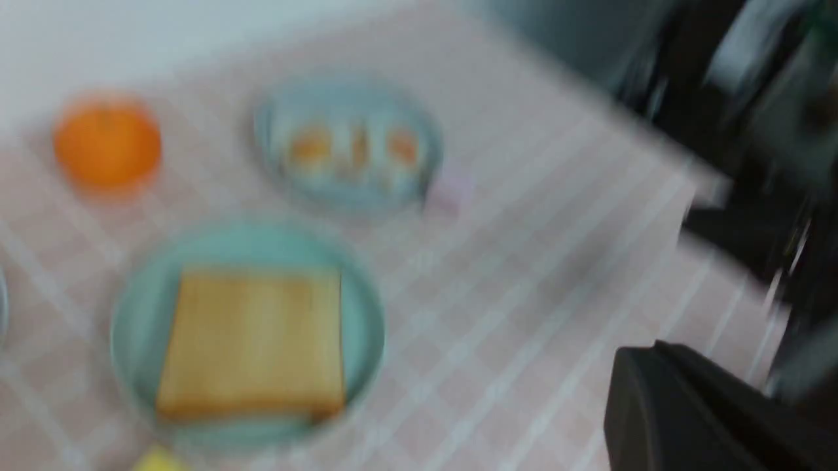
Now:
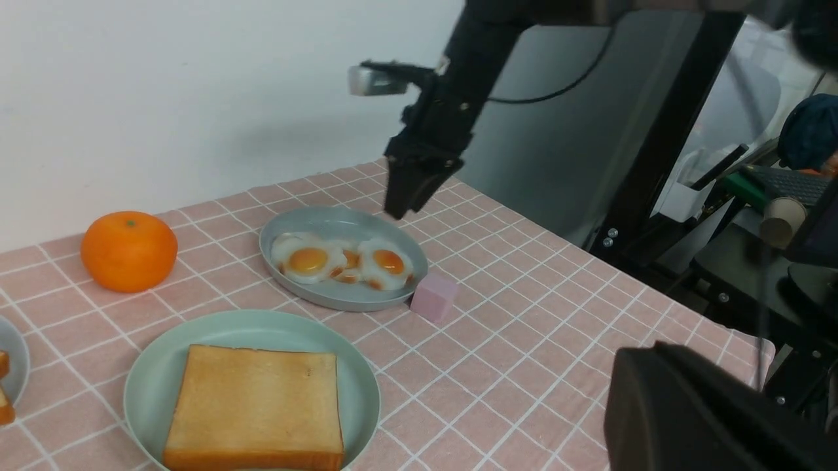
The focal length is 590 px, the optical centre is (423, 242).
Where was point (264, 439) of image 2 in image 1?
[261, 383]
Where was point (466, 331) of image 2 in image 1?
[485, 235]
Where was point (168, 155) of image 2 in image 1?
[142, 26]
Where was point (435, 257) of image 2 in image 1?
[454, 133]
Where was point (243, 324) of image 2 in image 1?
[239, 237]
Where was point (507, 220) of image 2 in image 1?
[538, 85]
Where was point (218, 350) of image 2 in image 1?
[210, 278]
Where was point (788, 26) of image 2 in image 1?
moved
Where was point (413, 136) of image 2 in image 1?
moved
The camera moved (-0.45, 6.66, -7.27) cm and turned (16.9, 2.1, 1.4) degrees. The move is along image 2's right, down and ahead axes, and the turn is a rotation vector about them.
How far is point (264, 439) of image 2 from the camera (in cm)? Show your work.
In image 1: (261, 383)
Lens distortion: small
With the camera's turn undone = (261, 383) rotated by (-16.9, -2.1, -1.4) degrees = (221, 595)
Shift in y = 595 − 439 = 156 px
Pixels from centre = 595 − 242 = 353 px
Depth = (focal length × move down − pixels from centre × move ahead) ÷ shift = (590 × 6.66 − 353 × (-7.27)) ÷ 156 = (3929.4 − (-2566.31)) ÷ 156 = 6495.71 ÷ 156 = 41.6 cm
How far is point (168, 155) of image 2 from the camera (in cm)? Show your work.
In image 1: (142, 26)
Lens distortion: small
With the camera's turn undone = (142, 26) rotated by (-16.9, -2.1, -1.4) degrees = (129, 214)
Shift in y = 214 − 155 = 59 px
Pixels from centre = 214 − 242 = -28 px
Depth = (focal length × move down − pixels from centre × move ahead) ÷ shift = (590 × 6.66 − (-28) × (-7.27)) ÷ 59 = (3929.4 − 203.56) ÷ 59 = 3725.84 ÷ 59 = 63.1 cm
